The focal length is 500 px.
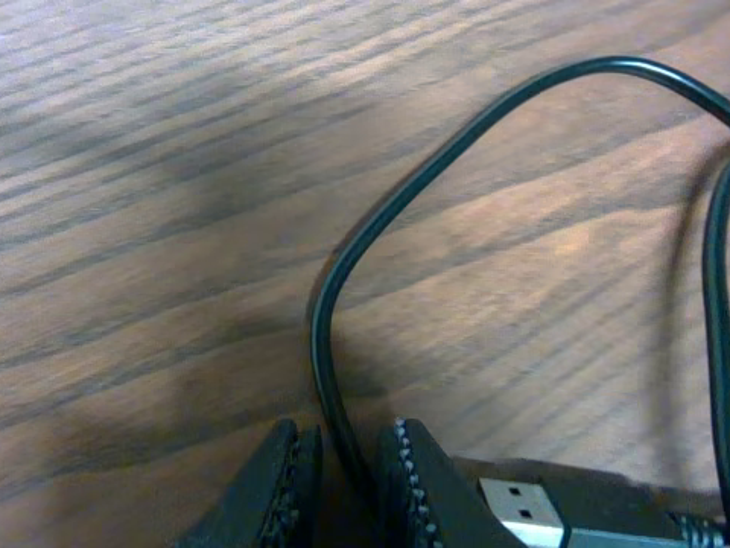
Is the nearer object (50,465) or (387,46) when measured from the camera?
(50,465)

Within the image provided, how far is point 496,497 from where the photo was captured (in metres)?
0.092

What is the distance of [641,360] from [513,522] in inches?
1.93

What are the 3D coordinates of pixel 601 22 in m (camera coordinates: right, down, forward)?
(0.071, -0.076, 0.150)

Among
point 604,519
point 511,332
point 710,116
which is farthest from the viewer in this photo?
point 710,116

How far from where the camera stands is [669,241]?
0.403 feet

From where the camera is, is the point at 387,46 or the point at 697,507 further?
the point at 387,46

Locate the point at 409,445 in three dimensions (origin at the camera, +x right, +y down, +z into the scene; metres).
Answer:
(0.008, 0.029, 0.084)

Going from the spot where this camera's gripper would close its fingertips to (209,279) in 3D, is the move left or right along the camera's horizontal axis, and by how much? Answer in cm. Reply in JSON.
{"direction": "left", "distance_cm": 3.1}

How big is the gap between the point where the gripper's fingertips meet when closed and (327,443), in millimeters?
6

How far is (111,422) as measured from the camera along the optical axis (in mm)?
98

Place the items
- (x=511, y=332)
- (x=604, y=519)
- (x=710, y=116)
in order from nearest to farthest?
(x=604, y=519) → (x=511, y=332) → (x=710, y=116)

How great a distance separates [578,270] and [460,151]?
0.041m

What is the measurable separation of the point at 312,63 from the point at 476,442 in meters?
0.107

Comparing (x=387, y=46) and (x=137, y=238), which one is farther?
(x=387, y=46)

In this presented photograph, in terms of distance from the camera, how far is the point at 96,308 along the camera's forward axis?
107 mm

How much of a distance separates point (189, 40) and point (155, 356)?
9.1 cm

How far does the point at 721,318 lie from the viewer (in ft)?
0.374

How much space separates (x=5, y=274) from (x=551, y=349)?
0.123 m

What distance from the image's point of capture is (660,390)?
10.8 cm

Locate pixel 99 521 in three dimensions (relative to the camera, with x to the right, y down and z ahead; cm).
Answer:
(-5.0, 4.7, 9.1)

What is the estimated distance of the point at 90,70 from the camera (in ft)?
0.431

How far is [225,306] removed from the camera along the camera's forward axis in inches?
4.29

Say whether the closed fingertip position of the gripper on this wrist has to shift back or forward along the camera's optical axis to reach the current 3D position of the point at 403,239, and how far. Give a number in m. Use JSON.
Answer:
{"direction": "forward", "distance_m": 0.023}

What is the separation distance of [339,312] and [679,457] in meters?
0.077

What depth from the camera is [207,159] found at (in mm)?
123

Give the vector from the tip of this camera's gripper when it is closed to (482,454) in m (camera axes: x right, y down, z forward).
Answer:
(0.028, 0.003, 0.006)
